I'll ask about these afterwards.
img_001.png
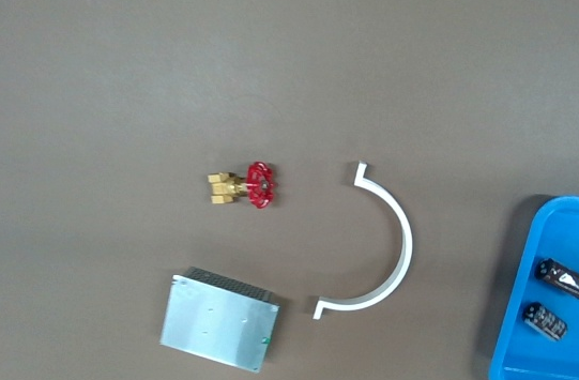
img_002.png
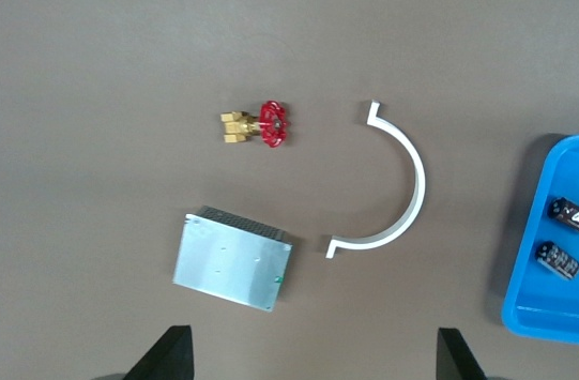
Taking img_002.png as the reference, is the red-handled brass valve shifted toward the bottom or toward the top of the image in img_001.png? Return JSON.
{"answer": "toward the bottom"}

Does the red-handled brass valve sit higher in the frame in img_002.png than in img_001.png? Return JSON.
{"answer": "yes"}

